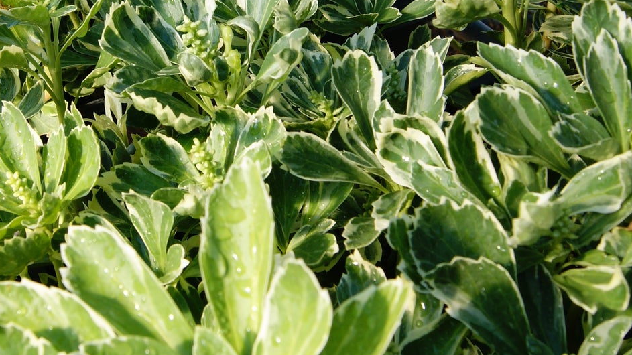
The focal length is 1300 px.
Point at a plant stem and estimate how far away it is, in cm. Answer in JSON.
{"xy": [56, 71], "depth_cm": 86.4}
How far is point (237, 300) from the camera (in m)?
0.687
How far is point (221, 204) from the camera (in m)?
0.691
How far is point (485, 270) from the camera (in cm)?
70.5
